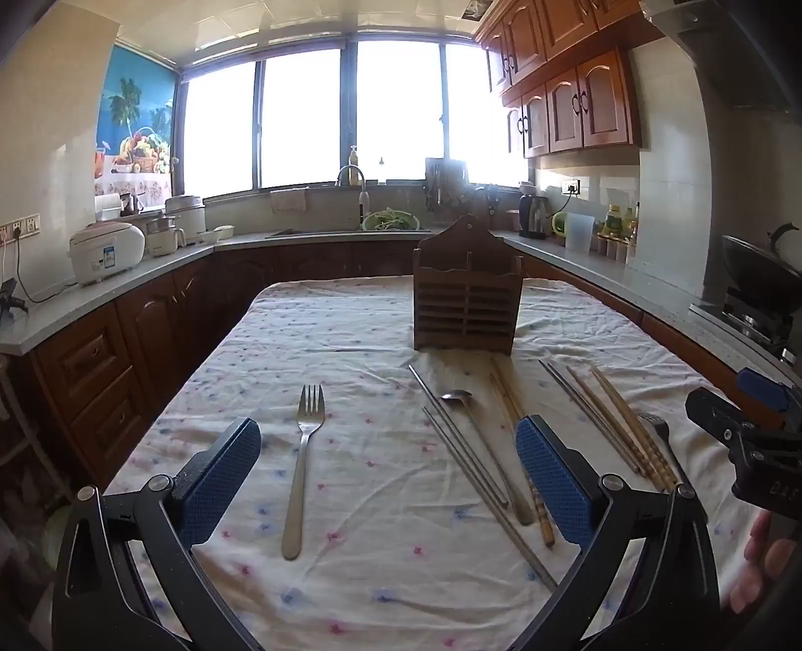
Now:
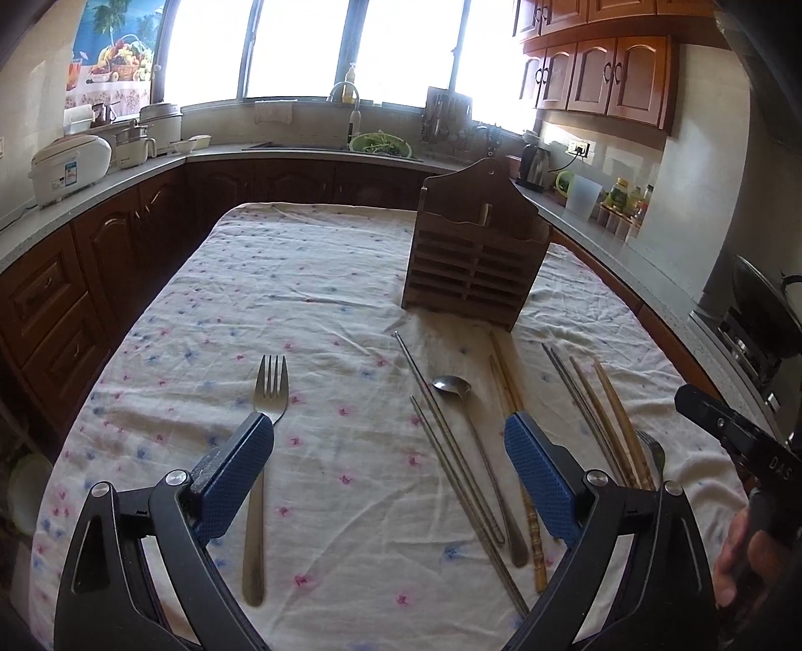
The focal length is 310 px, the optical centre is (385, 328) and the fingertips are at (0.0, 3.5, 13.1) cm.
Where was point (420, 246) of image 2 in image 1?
[420, 295]
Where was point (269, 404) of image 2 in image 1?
[310, 419]
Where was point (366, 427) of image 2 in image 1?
[386, 429]
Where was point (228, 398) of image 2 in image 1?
[277, 418]
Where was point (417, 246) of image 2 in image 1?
[418, 296]
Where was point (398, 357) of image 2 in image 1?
[412, 382]
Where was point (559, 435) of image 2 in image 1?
[558, 426]
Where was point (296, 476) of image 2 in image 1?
[332, 464]
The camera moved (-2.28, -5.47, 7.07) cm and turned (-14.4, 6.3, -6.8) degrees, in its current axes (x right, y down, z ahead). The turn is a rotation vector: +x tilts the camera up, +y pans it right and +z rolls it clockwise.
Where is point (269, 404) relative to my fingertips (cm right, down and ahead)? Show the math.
In image 1: (310, 419)
Lens distortion: small
With the camera's turn undone = (310, 419) rotated by (14.4, -6.3, 6.8) degrees = (271, 329)
Shift in y = 329 - 404 = -75 px
Pixels from centre = 329 - 328 = 1 px
Depth = (focal length × move down - pixels from centre × move ahead) / shift = (310 × (-5.47) - 1 × 7.07) / (-75) = (-1695.7 - 7.07) / (-75) = -1702.77 / (-75) = 22.7 cm
Right of the camera ≈ -9.2 cm
Down from the camera ≈ 6.0 cm
Offset = (right, down, depth) - fingertips = (-9.2, 6.0, 22.7) - (0.0, 3.5, 13.1) = (-9.2, 2.5, 9.6) cm
Between the fingers? no
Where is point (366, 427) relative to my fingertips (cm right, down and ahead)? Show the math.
In image 1: (386, 429)
Lens distortion: small
With the camera's turn undone = (386, 429) rotated by (14.4, -6.3, 6.8) degrees = (345, 346)
Shift in y = 346 - 427 = -81 px
Pixels from centre = 346 - 328 = 18 px
Depth = (focal length × move down - pixels from centre × move ahead) / shift = (310 × (-5.47) - 18 × 7.07) / (-81) = (-1695.7 - 127.26) / (-81) = -1822.96 / (-81) = 22.5 cm
Right of the camera ≈ -1.5 cm
Down from the camera ≈ 7.5 cm
Offset = (right, down, depth) - fingertips = (-1.5, 7.5, 22.5) - (0.0, 3.5, 13.1) = (-1.5, 4.0, 9.4) cm
Between the fingers? no
